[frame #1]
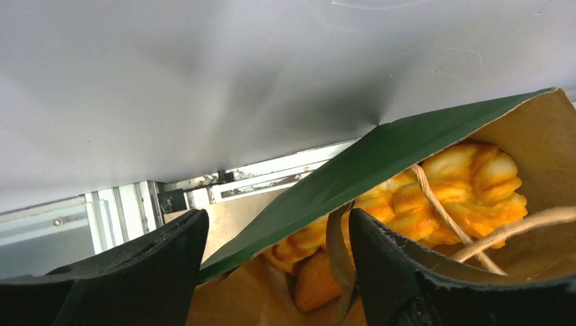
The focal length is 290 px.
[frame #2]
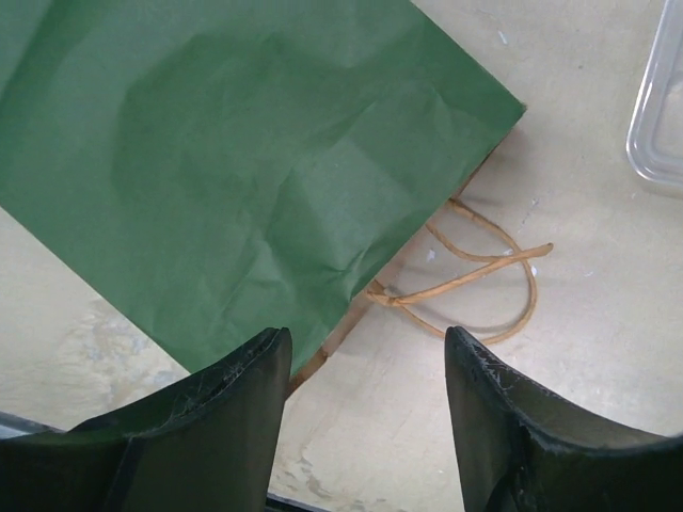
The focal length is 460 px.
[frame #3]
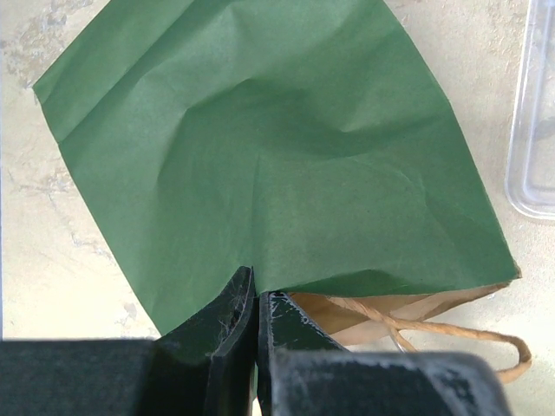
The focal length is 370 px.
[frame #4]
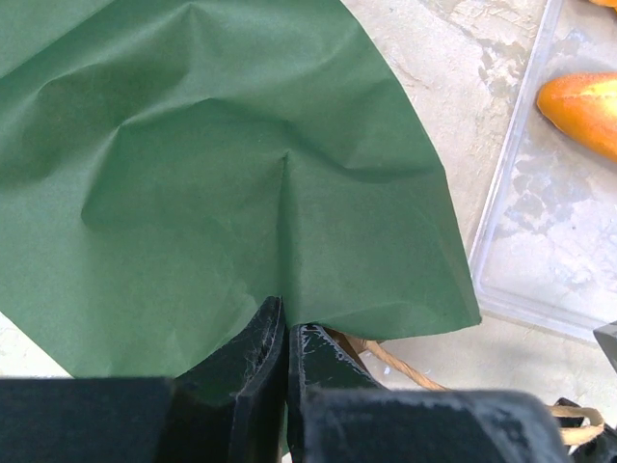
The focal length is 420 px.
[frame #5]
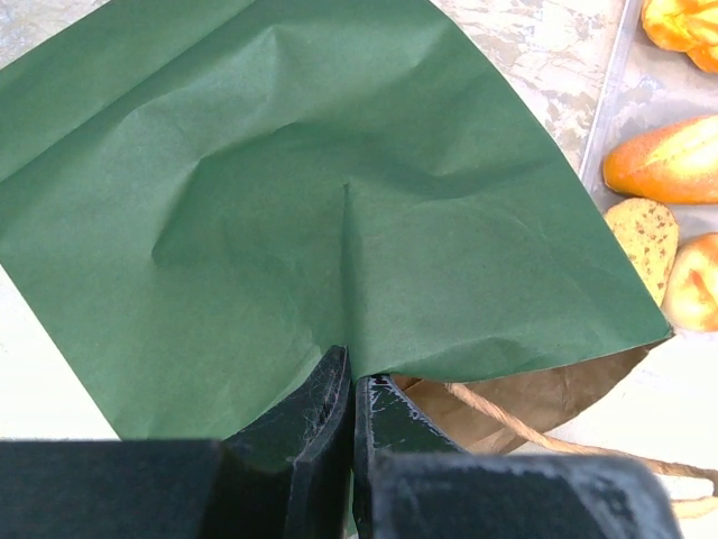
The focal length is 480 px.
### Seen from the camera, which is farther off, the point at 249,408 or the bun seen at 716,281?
the bun seen at 716,281

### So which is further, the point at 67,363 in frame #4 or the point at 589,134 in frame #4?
the point at 589,134 in frame #4

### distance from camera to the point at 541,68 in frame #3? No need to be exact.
27 cm

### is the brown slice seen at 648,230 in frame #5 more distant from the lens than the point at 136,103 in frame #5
yep

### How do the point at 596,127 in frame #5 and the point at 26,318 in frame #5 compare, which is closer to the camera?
the point at 26,318 in frame #5

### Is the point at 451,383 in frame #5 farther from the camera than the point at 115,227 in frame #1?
nope

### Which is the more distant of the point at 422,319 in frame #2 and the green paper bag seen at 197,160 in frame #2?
the point at 422,319 in frame #2

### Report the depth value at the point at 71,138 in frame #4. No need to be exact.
27 cm

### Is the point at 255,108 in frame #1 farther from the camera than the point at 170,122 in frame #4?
nope

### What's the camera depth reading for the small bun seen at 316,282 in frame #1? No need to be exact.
28 cm

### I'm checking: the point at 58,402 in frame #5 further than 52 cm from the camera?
nope

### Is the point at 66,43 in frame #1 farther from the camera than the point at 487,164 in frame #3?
nope

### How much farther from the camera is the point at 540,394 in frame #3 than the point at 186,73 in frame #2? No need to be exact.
6 cm

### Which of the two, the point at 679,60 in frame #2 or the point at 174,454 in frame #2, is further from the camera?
the point at 679,60 in frame #2

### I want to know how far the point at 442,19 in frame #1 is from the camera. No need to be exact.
12 cm

